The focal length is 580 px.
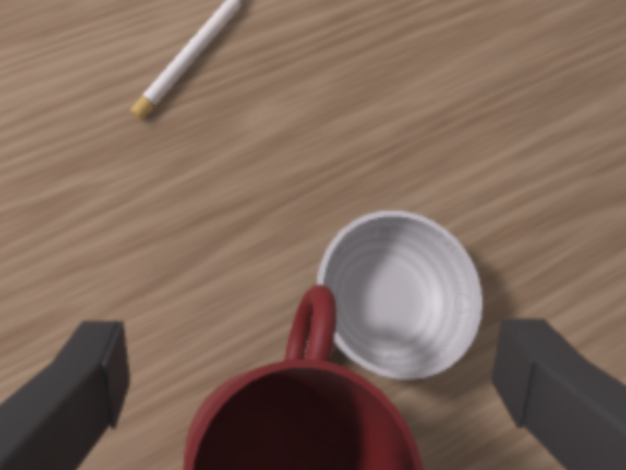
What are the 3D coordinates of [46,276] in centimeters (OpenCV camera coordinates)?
(-14.3, 2.2, 29.8)

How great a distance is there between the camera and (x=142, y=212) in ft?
1.04

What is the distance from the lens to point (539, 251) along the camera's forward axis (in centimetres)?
36.2

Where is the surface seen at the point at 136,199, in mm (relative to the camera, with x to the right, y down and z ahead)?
(-100, -20, 319)

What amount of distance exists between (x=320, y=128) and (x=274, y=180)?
0.04 m

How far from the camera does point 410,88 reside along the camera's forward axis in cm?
37.3

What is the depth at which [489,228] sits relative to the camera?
0.36 meters

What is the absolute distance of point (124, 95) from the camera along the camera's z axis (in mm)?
333

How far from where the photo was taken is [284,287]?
32.4 cm

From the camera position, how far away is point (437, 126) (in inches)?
14.55

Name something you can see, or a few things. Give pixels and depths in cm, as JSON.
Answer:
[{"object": "bowl", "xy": [401, 295], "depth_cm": 33.3}, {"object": "pen", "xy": [188, 55], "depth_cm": 33.8}]

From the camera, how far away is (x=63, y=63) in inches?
12.98
